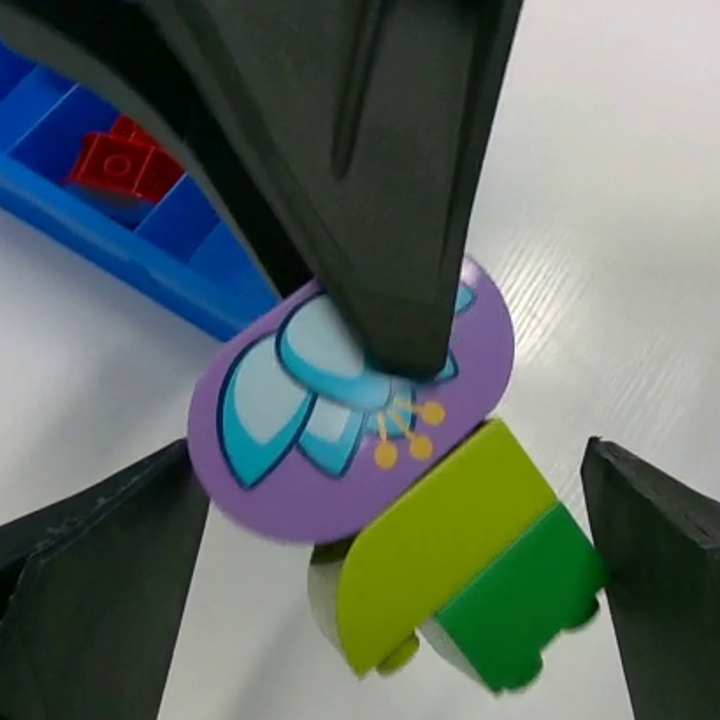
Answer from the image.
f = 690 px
- Let me know the depth of the green lego at 538,590. (in centimeters)
- roughly 11.9 cm
- From the image, estimate how long the green lego at 538,590 really is. (in centimeters)
- roughly 3.1 cm
